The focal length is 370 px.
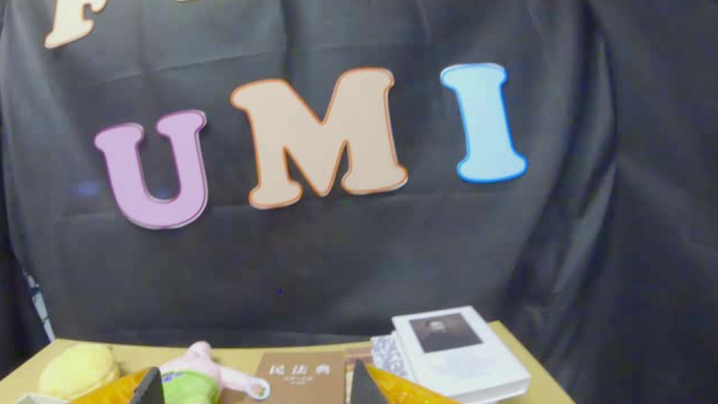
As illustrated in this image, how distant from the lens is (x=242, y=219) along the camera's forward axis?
0.85 metres

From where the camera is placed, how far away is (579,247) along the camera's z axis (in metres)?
0.86

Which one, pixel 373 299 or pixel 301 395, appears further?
pixel 373 299

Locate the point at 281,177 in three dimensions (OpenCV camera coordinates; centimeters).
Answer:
(-17.6, -6.6, 84.6)

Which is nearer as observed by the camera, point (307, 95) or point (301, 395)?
point (301, 395)

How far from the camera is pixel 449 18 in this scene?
82.6 centimetres

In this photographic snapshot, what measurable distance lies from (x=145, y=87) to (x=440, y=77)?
0.74 metres

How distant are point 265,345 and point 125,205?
0.57m

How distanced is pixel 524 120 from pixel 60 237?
4.254 feet

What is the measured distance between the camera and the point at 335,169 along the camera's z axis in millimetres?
850

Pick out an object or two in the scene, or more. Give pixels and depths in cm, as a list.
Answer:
- brown book [293, 400]: 52.9 cm
- yellow plush ball [78, 369]: 46.8 cm

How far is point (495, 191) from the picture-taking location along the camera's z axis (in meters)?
0.87

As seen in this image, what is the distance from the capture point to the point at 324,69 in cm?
82.7

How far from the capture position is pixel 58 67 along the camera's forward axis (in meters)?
0.77

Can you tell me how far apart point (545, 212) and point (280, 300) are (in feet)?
2.36

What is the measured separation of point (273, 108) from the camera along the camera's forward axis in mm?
830

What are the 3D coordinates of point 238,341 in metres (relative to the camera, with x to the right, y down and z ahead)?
(-0.304, 0.424, 0.883)
